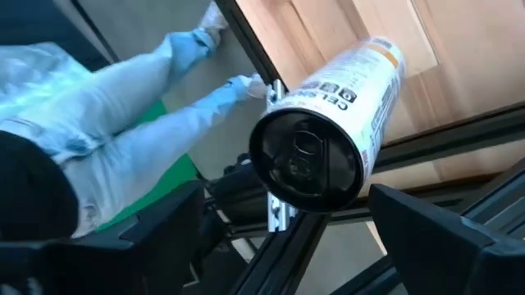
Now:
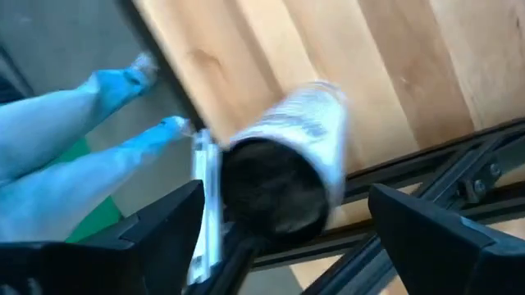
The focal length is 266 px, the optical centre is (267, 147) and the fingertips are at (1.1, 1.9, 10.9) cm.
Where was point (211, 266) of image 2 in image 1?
[290, 217]
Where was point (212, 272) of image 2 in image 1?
[289, 224]
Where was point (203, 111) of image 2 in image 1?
[275, 62]
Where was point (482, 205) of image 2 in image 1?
out of view
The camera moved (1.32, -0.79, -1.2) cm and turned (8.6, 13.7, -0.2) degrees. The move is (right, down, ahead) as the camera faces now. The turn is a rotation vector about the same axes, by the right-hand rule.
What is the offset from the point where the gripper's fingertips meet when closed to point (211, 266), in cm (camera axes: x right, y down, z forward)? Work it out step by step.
Match in image 1: (290, 217)
Lens distortion: small, but the point shifts too little to triangulate reliably
Depth by eye: about 22.6 cm
Right of the camera = (x - centre x) * depth / focal length = (211 - 267) * 22.6 / 266 = -4.8 cm
Down from the camera = (y - centre y) * depth / focal length = (266 - 147) * 22.6 / 266 = 10.1 cm
Offset = (right, down, depth) - fingertips = (-4.8, 10.1, 22.6) - (1.1, 1.9, 10.9) = (-5.9, 8.2, 11.7) cm
Would closing now pinch that exact spot? no
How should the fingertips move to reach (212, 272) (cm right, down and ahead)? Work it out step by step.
Match in image 1: (289, 224)
Lens distortion: small, but the point shifts too little to triangulate reliably
Depth by eye: about 22.3 cm
Right of the camera: about -4.7 cm
Down from the camera: about 10.6 cm
Offset = (right, down, depth) - fingertips = (-4.7, 10.6, 22.3) - (1.1, 1.9, 10.9) = (-5.8, 8.7, 11.4) cm
Would closing now pinch that exact spot? no
